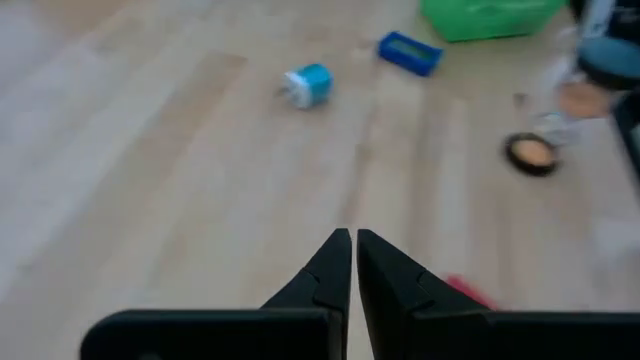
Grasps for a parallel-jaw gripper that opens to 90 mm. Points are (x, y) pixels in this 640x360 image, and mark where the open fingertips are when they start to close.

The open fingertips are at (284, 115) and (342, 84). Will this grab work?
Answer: Yes

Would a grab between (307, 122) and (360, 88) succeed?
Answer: No

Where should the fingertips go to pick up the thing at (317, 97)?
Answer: [[276, 110], [339, 81]]

